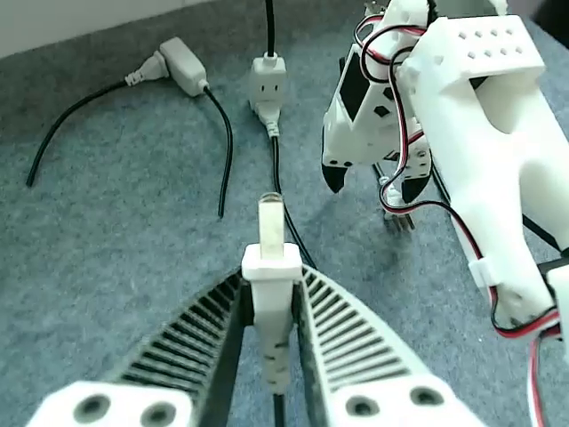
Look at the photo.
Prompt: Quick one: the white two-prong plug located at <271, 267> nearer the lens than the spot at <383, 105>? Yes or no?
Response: yes

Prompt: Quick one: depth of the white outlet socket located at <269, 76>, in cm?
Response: Roughly 34.7 cm.

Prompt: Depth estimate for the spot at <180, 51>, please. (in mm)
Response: Maybe 367 mm.

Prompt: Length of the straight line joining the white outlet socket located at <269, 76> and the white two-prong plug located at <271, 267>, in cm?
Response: Just about 26.9 cm.

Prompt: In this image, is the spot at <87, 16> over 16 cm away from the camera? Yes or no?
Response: yes

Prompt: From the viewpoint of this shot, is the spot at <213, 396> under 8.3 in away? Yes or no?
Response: yes

